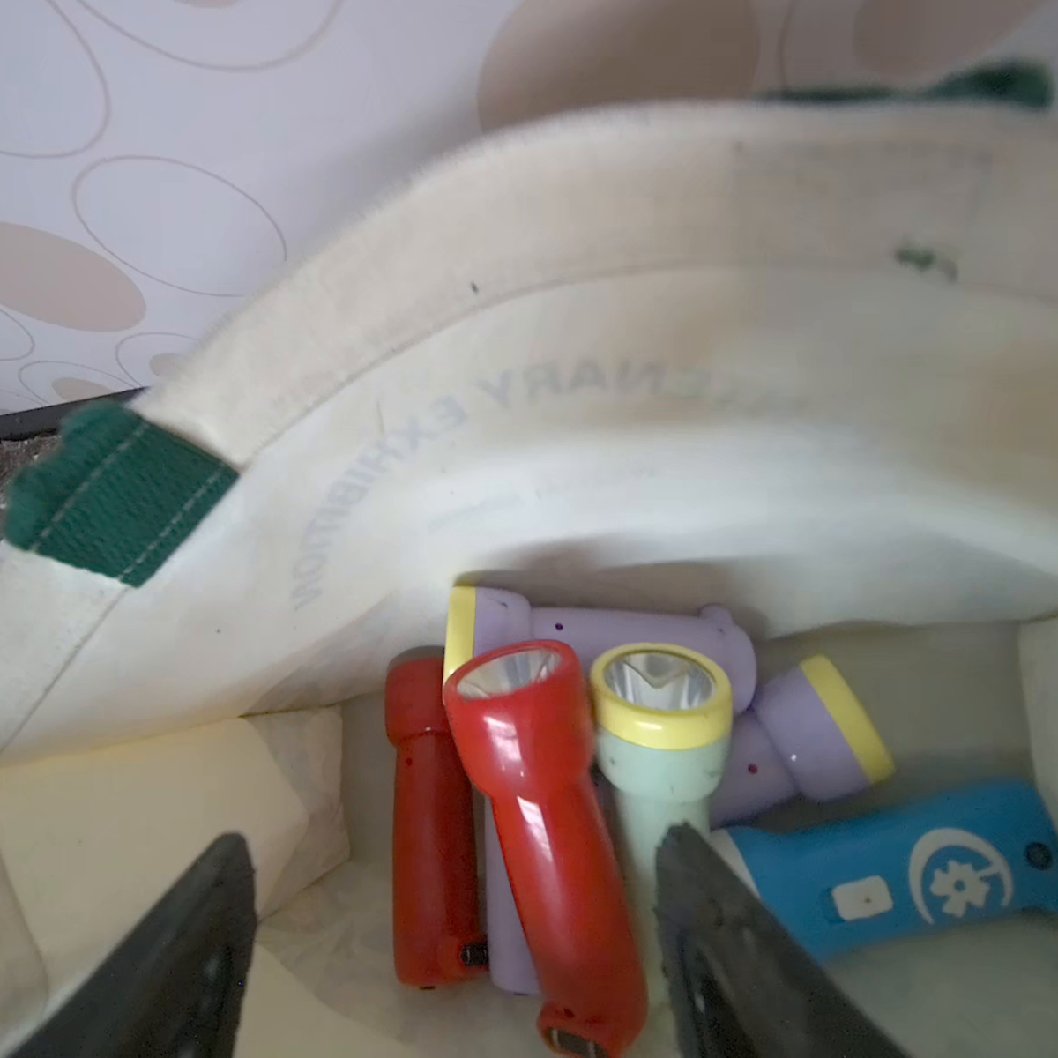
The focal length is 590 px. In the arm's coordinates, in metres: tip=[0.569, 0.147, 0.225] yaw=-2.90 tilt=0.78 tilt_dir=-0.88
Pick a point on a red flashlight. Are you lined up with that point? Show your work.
Red flashlight: pixel (534, 795)
Where the gripper would land, going straight down: (580, 772)
Error right in the image ≈ -0.013 m
Error up in the image ≈ -0.007 m
Image right, in the arm's axes = (cos(yaw), sin(yaw)) = (cos(-2.90), sin(-2.90)) = (-0.971, -0.239)
Image up, in the arm's axes = (-sin(yaw), cos(yaw)) = (0.239, -0.971)
Move = error right * image right + error up * image up = -0.013 * (-0.971, -0.239) + (-0.007) * (0.239, -0.971) = (0.011, 0.010) m
New position = tip + move = (0.569, 0.147) + (0.011, 0.010) = (0.580, 0.157) m
Length of the move = sqrt(0.011^2 + 0.010^2) = 0.015 m
Lined up (within 0.02 m)? 0.015 < 0.02, so yes
